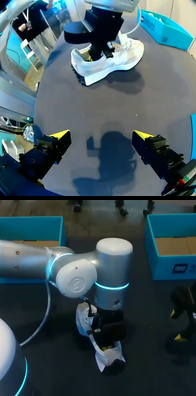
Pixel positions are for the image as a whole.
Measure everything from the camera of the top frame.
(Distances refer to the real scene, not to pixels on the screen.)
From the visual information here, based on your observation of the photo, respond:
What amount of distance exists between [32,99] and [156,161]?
779mm

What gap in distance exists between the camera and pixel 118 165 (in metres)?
0.186

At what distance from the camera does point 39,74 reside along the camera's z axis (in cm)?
155.6

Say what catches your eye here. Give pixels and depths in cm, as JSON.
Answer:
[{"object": "shoe", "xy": [124, 61], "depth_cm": 24.5}]

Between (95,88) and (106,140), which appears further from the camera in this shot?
(95,88)

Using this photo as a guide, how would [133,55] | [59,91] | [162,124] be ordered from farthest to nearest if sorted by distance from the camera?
[59,91]
[133,55]
[162,124]

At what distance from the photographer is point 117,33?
0.488 feet

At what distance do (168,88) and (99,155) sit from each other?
0.326m

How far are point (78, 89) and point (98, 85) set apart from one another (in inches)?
2.86

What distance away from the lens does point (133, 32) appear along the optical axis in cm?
38.4

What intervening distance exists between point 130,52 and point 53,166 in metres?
0.482

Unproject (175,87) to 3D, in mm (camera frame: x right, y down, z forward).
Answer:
(297, -44, 232)

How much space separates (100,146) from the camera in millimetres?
218

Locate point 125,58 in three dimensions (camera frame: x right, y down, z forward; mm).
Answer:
(86, -125, 239)

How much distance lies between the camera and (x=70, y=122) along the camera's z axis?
25.7cm

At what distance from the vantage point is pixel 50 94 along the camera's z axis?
1.020ft

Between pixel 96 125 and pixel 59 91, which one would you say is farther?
pixel 59 91

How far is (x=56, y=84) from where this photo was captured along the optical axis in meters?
0.325
